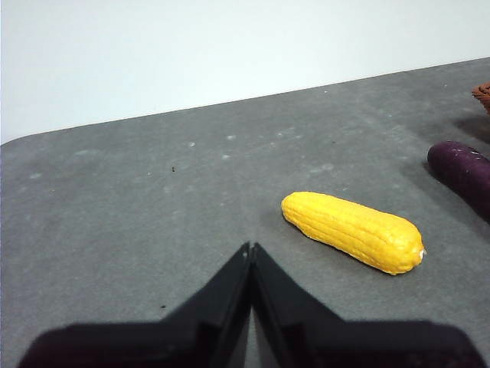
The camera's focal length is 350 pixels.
<question>How big is the sideways gap from the hand to the corn cob, and which way in mm? Number only. Count left as positive.</question>
<answer>-83</answer>
<question>Distance the end effector must still advance to draw level with the corn cob in mm? Number only.</question>
<answer>140</answer>
